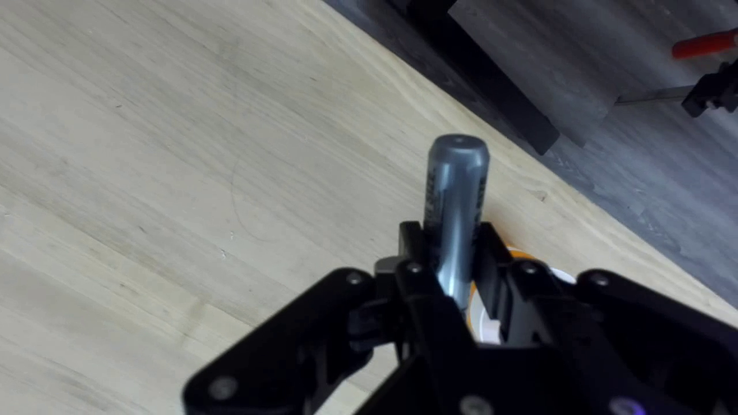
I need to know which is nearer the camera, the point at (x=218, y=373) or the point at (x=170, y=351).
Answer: the point at (x=218, y=373)
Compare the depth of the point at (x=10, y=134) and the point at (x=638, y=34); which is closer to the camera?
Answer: the point at (x=10, y=134)
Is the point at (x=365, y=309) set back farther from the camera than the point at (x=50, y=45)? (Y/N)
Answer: N
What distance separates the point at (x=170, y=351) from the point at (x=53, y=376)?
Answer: 0.088 m
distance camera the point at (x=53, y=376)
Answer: 0.325 m
